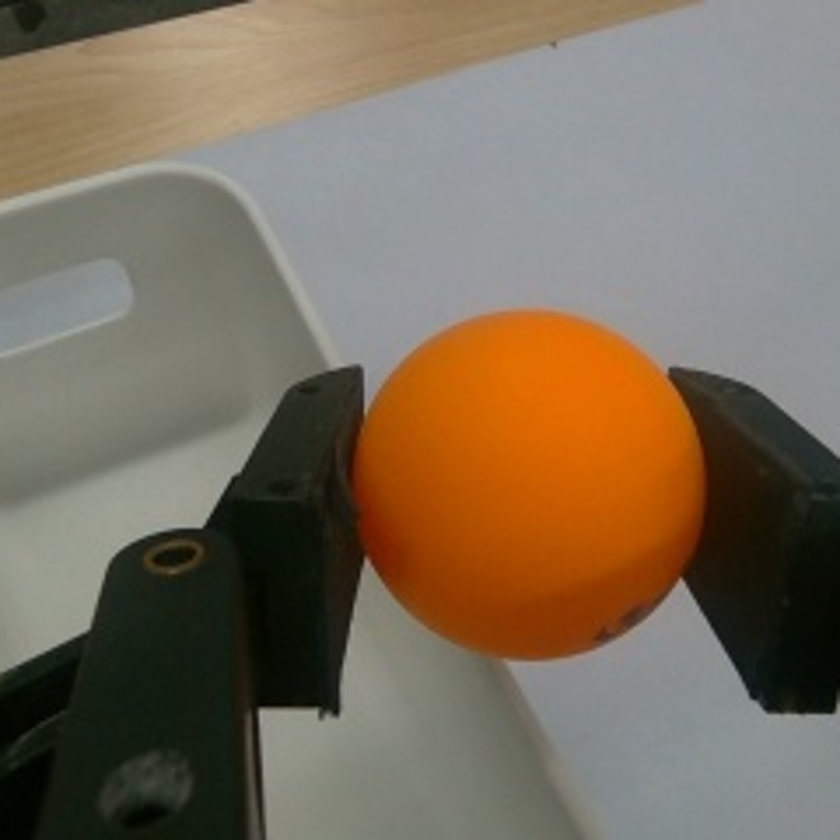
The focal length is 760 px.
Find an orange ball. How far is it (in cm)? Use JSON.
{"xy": [526, 453], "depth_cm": 8.2}
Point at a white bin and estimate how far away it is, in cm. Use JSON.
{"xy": [19, 369], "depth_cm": 19.0}
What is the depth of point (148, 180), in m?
0.166
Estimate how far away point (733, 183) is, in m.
0.322
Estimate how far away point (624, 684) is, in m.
0.224
